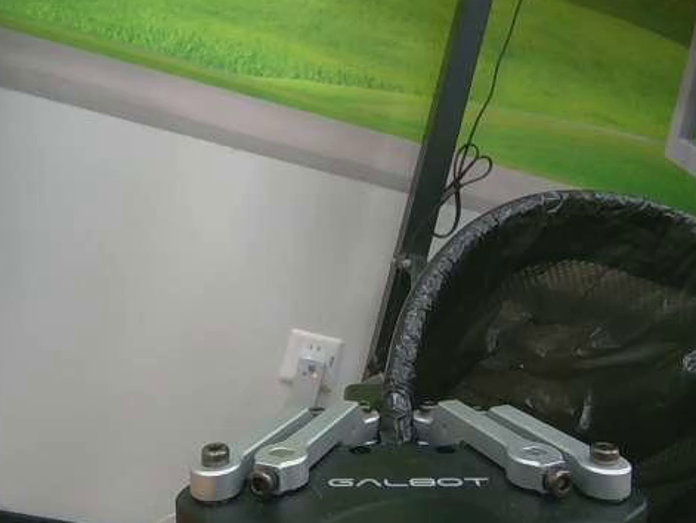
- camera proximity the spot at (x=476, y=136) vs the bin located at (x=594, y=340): the bin located at (x=594, y=340)
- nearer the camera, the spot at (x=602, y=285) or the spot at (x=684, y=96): the spot at (x=602, y=285)
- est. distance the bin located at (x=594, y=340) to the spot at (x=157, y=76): 82 cm
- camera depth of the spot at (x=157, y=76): 90 cm
